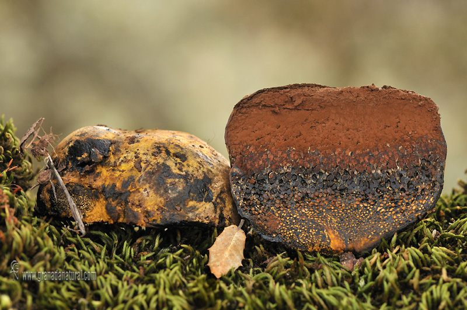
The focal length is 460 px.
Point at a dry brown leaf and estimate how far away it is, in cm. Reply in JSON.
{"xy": [227, 250], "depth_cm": 14.3}
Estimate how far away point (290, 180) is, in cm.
15.3
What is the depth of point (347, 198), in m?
0.152
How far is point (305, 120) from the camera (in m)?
0.155
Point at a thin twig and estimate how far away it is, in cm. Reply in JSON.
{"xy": [68, 197], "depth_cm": 14.8}
